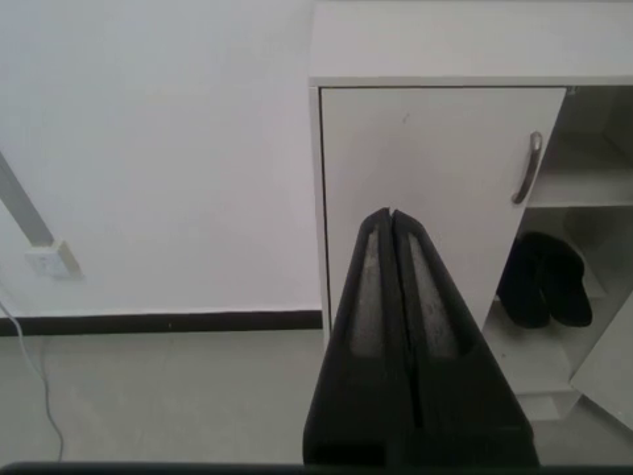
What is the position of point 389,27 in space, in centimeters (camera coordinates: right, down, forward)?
(7.9, -22.7, 46.4)

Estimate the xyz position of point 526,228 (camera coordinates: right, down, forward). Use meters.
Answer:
(0.406, -0.017, 0.805)

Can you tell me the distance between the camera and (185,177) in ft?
2.546

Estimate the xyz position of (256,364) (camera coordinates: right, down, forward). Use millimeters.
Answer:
(-132, 285, 986)

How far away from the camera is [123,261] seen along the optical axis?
0.919 metres

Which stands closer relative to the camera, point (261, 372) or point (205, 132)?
point (205, 132)

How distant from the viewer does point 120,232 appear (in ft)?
2.840

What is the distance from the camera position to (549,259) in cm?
70.3

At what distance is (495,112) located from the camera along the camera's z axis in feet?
1.280

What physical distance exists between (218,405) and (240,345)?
143mm

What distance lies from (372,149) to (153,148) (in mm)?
462

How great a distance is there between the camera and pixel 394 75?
365mm

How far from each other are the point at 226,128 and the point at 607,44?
527mm

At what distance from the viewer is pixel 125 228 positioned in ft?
2.822

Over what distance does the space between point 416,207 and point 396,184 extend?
40 mm

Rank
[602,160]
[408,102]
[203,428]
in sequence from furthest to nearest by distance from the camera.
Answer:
[203,428], [602,160], [408,102]

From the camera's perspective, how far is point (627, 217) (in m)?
0.624

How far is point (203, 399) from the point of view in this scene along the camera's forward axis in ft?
3.090

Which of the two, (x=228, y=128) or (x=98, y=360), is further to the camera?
(x=98, y=360)

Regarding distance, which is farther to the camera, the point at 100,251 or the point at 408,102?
the point at 100,251

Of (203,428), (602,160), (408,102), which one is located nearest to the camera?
(408,102)

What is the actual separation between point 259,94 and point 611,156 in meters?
0.551

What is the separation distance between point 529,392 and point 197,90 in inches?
30.60
